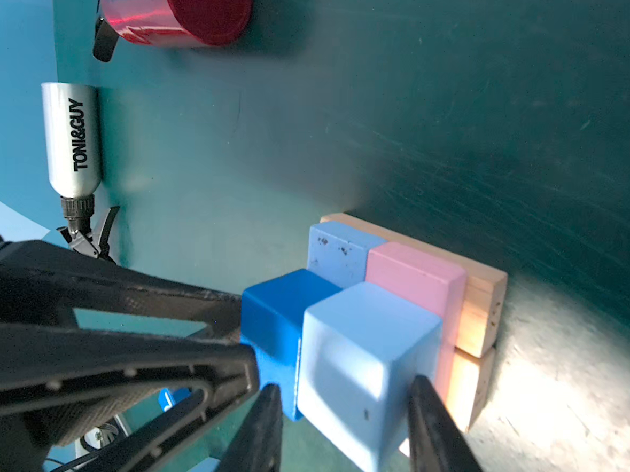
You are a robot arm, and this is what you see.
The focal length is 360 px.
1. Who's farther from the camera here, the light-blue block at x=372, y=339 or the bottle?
bottle
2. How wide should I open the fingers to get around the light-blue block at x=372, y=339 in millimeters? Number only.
30
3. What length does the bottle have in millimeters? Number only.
151
